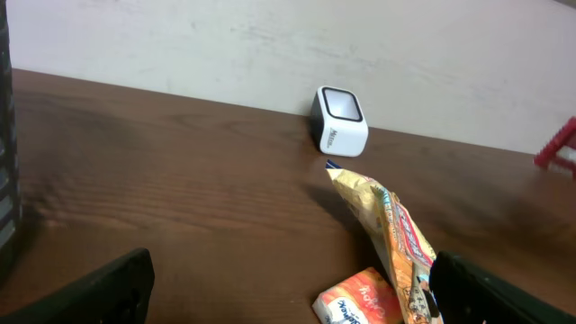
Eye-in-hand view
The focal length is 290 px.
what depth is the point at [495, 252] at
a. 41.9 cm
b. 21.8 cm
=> a
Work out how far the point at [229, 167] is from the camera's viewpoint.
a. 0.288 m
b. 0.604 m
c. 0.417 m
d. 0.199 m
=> c
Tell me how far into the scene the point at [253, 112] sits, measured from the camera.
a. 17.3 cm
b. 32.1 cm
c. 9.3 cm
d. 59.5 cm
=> d
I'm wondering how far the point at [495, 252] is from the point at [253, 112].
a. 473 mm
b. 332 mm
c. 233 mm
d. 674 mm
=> a
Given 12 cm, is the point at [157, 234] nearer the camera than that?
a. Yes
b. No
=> b
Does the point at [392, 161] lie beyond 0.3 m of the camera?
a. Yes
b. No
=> a
